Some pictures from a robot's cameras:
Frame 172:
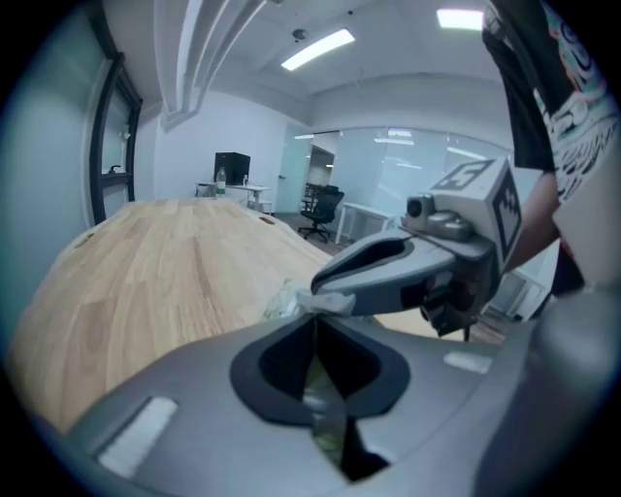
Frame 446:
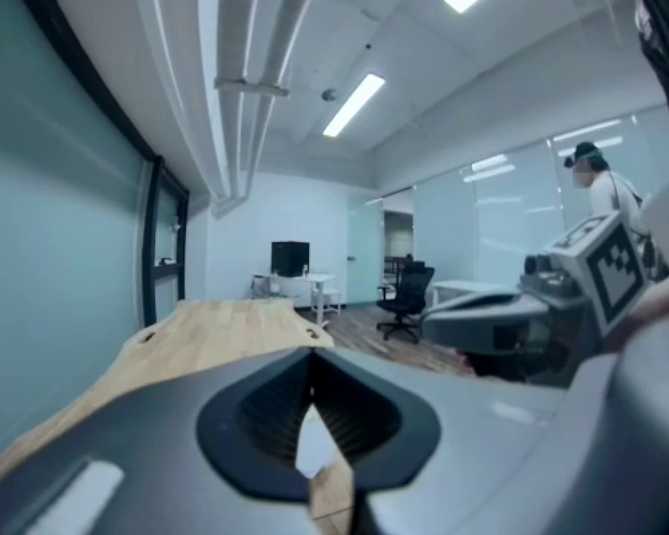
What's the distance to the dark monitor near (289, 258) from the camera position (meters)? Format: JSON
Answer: {"result_m": 2.62}
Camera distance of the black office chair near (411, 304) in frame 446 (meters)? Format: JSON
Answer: {"result_m": 2.74}
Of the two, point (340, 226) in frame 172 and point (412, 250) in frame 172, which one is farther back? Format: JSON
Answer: {"result": "point (340, 226) in frame 172"}
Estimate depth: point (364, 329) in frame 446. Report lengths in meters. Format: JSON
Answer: {"result_m": 3.01}
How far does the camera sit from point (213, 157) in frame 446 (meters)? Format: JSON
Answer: {"result_m": 1.59}
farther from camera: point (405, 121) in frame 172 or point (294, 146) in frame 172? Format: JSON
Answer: {"result": "point (294, 146) in frame 172"}
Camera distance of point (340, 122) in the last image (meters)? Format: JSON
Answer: {"result_m": 2.40}
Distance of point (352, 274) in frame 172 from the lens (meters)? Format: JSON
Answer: {"result_m": 0.10}
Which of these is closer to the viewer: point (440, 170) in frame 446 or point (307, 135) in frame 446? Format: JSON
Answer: {"result": "point (440, 170) in frame 446"}
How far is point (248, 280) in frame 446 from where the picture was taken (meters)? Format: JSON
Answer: {"result_m": 3.23}
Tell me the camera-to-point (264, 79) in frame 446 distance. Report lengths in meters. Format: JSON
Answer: {"result_m": 0.78}
